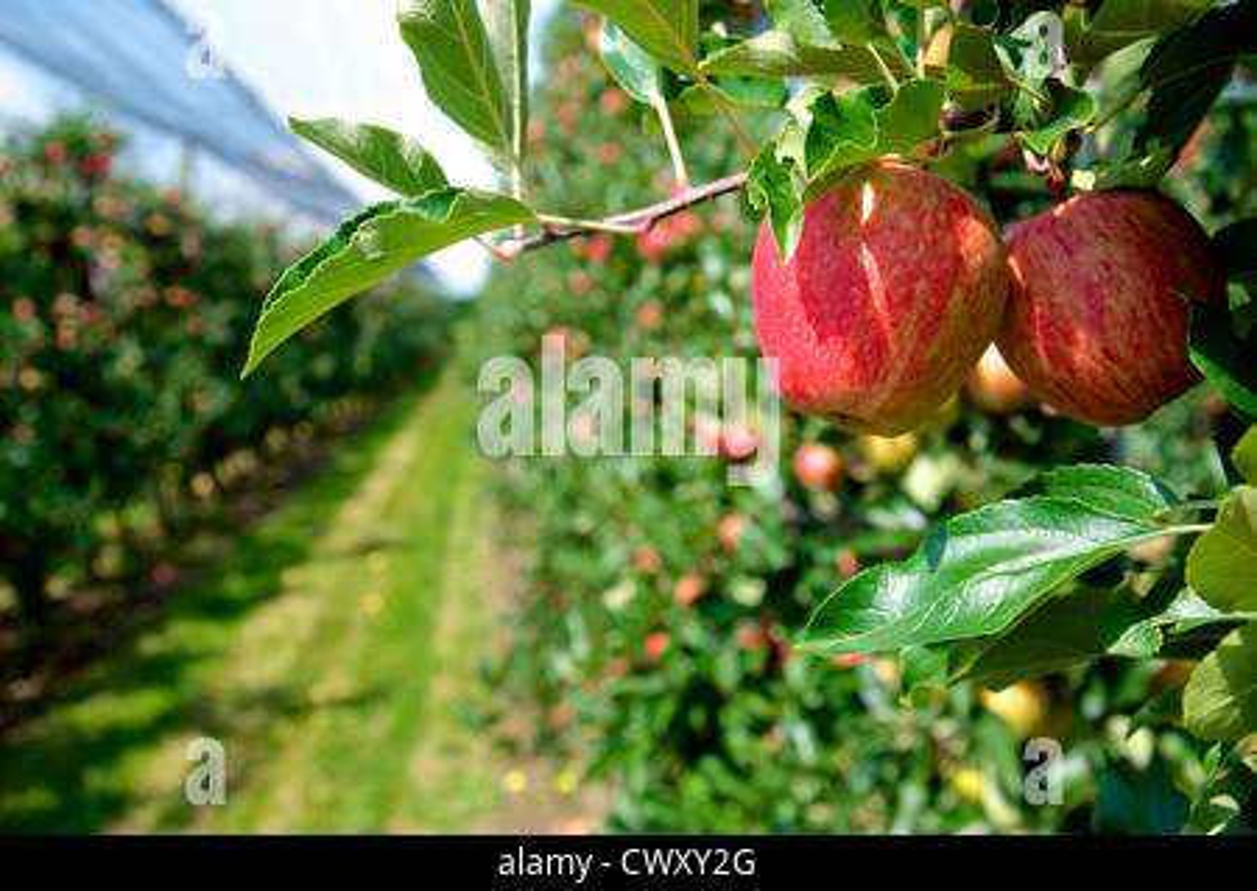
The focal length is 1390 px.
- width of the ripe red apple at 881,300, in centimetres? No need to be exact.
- 8 centimetres.
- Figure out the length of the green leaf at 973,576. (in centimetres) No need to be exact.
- 10 centimetres.
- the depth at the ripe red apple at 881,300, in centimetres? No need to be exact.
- 42 centimetres.
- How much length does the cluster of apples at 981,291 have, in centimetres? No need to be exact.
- 14 centimetres.
